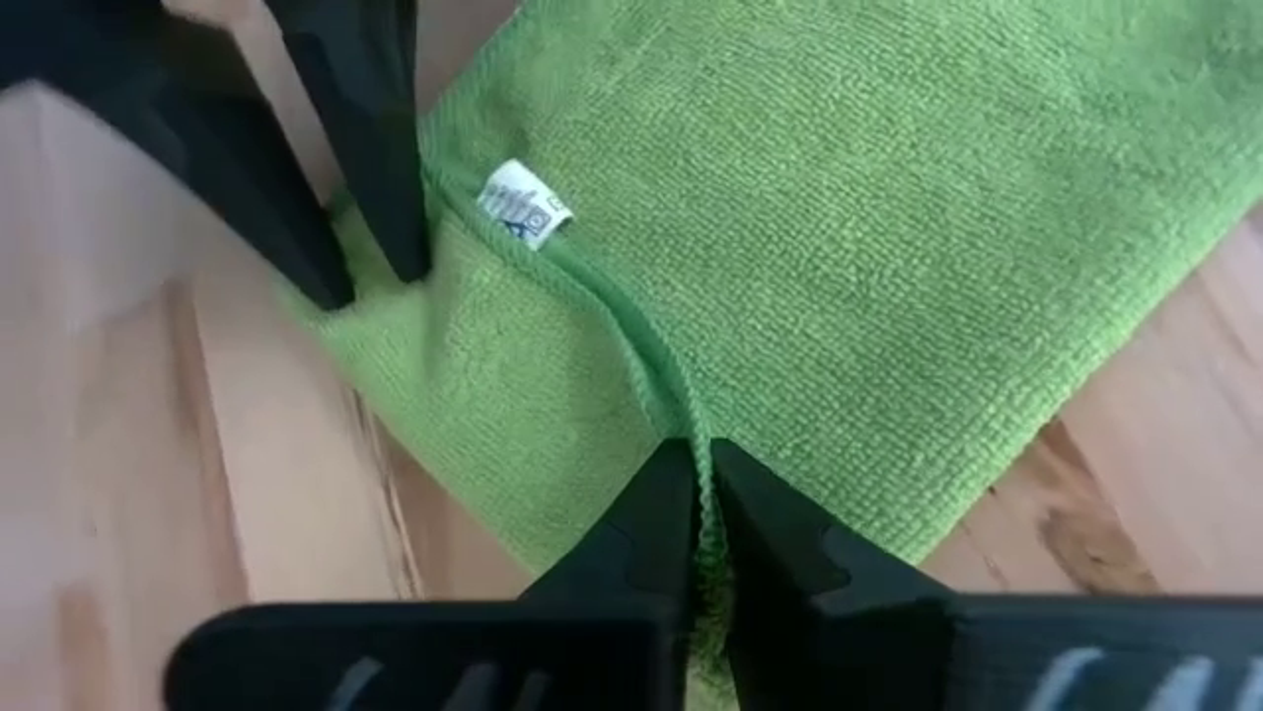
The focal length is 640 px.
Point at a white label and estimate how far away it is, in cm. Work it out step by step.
Pixel: (520, 200)
Endpoints: (504, 224), (544, 183)
Size in the image = √((544 − 504)² + (224 − 183)²) = 57 px
True size ≈ 1.3 cm
Distance = focal length × true size / size in the image = 640 × 1.3 / 57 = 14.6 cm
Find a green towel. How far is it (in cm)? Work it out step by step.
Pixel: (896, 190)
Endpoints: (360, 285), (1173, 285)
Size in the image = 1173 − 360 = 813 px
True size ≈ 16.7 cm
Distance = focal length × true size / size in the image = 640 × 16.7 / 813 = 13.1 cm
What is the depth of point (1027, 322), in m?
0.114
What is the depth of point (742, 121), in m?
0.139
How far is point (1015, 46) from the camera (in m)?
0.128
